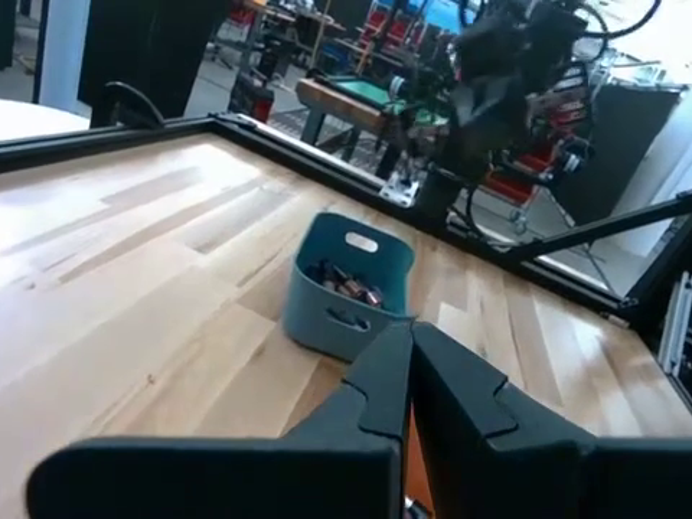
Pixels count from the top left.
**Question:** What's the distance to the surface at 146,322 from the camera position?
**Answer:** 0.32 m

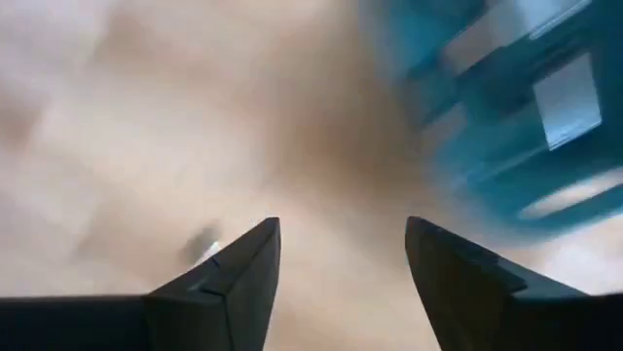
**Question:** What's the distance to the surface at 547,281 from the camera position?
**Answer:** 0.06 m

